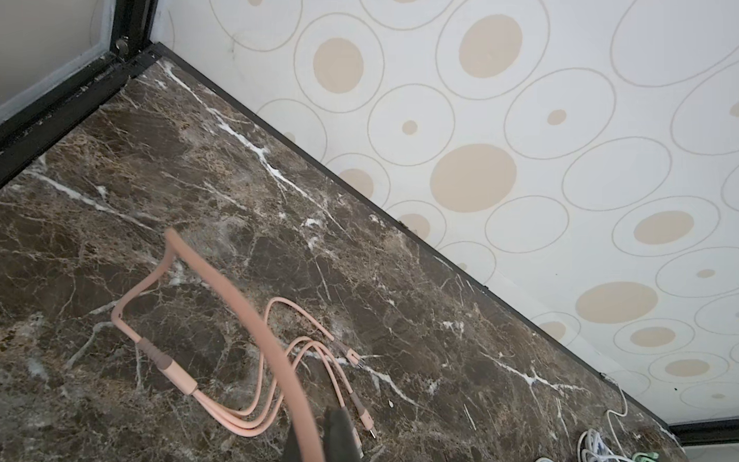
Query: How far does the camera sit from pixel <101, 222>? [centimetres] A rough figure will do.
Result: Roughly 24 centimetres.
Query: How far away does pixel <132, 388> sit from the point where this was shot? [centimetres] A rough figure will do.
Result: Pixel <132, 388> sits about 21 centimetres away.
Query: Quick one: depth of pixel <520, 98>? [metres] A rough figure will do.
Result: Close to 0.41 metres.
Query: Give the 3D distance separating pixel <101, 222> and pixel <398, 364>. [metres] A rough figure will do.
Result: It's about 0.31 metres.
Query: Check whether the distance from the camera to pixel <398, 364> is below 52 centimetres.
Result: Yes.
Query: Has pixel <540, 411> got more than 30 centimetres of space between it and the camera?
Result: Yes.
